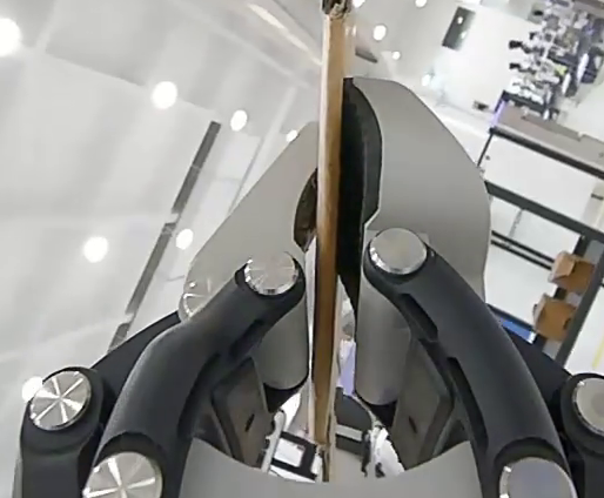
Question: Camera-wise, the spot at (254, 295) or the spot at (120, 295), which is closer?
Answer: the spot at (254, 295)

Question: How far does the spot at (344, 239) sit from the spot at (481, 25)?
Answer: approx. 6.22 meters

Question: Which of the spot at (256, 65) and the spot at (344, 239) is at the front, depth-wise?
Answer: the spot at (344, 239)

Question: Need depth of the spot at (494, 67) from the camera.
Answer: approx. 5.64 meters

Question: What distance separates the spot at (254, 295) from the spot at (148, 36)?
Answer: approx. 4.49 meters

